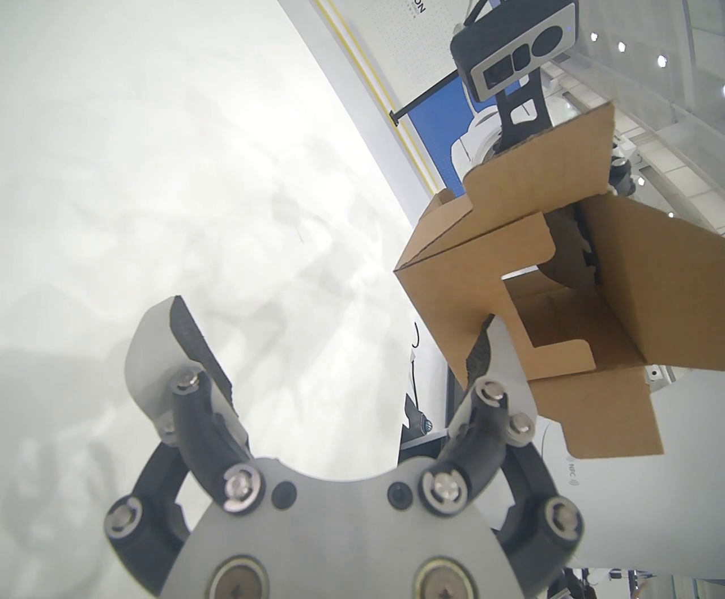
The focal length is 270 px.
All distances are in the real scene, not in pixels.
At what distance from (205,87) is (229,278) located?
20.4 cm

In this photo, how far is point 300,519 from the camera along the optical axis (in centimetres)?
5.3

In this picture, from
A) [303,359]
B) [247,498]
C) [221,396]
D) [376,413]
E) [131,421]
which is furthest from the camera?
[376,413]

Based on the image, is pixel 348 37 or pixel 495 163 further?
pixel 348 37

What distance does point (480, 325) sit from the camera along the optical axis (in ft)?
0.404

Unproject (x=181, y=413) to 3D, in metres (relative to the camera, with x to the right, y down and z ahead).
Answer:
(-0.041, 0.027, 0.066)

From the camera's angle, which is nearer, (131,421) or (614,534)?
(131,421)

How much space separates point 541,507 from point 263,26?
565mm

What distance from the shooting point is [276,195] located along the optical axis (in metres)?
0.312

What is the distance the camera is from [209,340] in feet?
0.700

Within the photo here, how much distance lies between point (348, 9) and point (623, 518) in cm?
323.6

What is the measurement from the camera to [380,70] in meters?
2.303

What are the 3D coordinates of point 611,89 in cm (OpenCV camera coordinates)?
(474.2, -384.1, 430.1)

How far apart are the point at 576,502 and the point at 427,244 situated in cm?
44.9

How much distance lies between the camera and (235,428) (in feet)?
0.244

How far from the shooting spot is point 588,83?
4.525 m

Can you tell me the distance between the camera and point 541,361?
12.1 cm

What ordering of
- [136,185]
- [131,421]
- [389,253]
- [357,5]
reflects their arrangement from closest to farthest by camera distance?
1. [131,421]
2. [136,185]
3. [389,253]
4. [357,5]

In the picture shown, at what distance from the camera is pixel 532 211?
89 millimetres

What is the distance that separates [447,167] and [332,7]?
5.613 feet

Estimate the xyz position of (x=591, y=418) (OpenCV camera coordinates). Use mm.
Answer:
(114, 53, 119)

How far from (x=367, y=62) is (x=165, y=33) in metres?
2.793

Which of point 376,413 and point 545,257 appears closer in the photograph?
point 545,257
